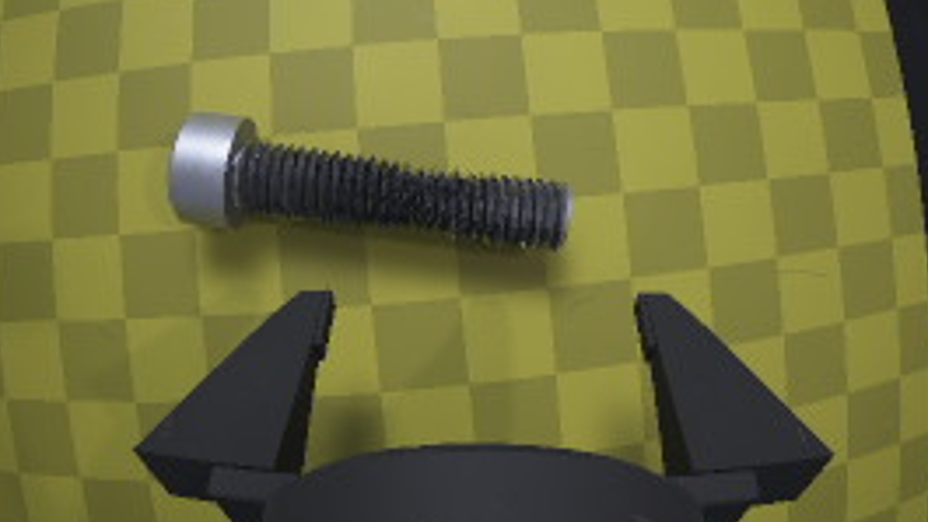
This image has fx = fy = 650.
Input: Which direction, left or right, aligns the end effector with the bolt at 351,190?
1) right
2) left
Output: 2
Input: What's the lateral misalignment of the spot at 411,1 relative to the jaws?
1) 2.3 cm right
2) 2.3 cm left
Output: 2
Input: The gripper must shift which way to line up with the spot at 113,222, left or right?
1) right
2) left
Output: 2
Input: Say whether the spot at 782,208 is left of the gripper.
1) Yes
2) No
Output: 2
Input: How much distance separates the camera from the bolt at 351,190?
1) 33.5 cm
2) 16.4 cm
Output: 2
